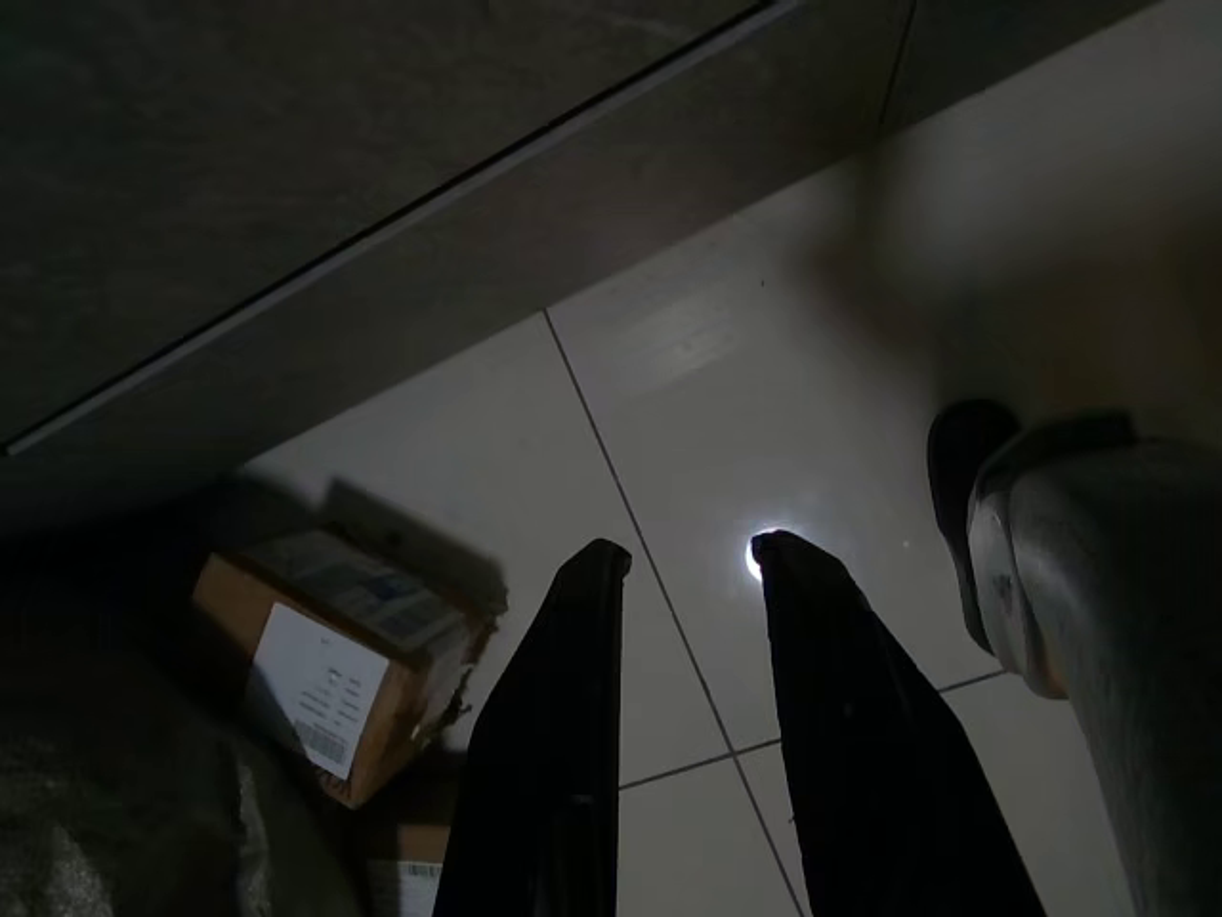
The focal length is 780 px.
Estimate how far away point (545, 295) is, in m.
0.560
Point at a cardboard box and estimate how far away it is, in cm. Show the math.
Pixel: (346, 660)
Endpoints: (276, 738), (371, 555)
Size in pixels = sqrt((371 - 276)^2 + (738 - 555)^2) = 206 px
Physical size ≈ 16.4 cm
Depth = focal length * physical size / size in pixels = 780 * 16.4 / 206 = 62.1 cm
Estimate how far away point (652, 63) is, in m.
0.300
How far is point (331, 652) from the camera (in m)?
0.572
